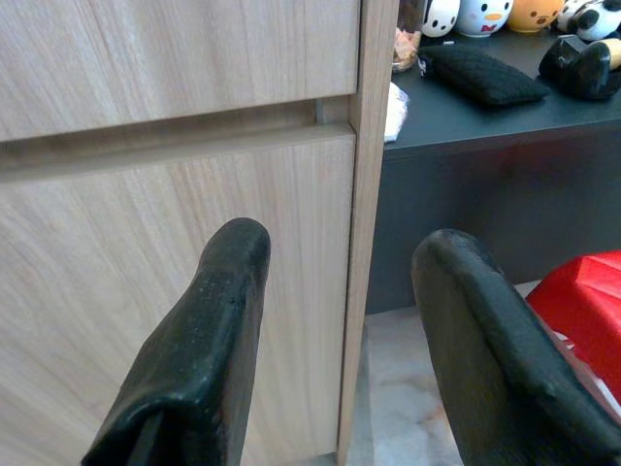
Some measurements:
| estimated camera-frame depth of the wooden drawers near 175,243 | 25.8 centimeters. |
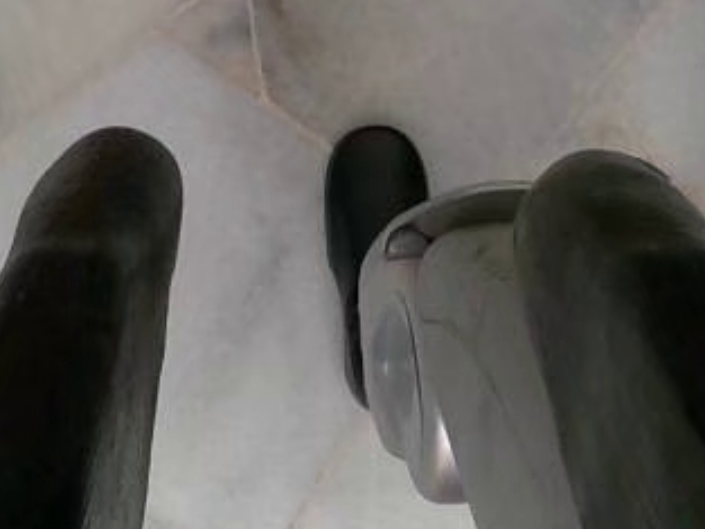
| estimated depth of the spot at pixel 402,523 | 67.2 centimeters. |
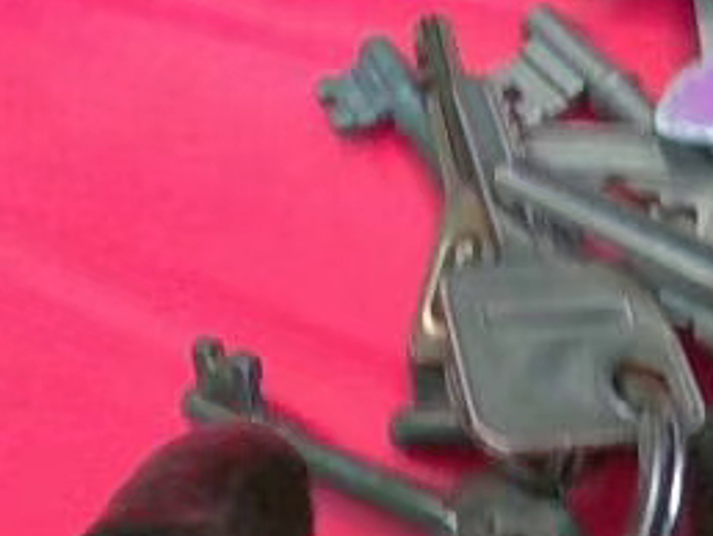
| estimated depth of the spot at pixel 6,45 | 21.6 centimeters. |
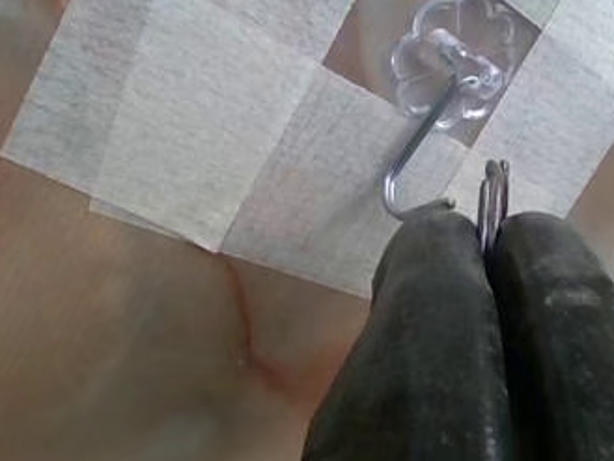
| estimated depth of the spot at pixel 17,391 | 11.8 centimeters. |
